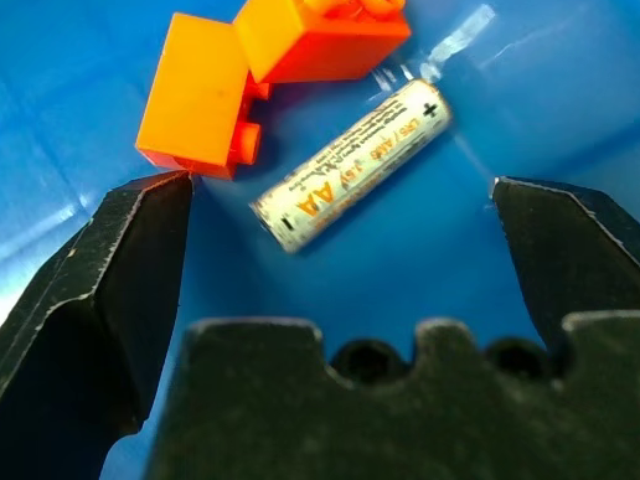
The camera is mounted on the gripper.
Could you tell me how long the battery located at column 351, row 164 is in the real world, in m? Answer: 0.046 m
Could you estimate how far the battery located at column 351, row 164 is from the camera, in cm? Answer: 10.1 cm
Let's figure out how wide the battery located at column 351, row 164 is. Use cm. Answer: 1.3 cm
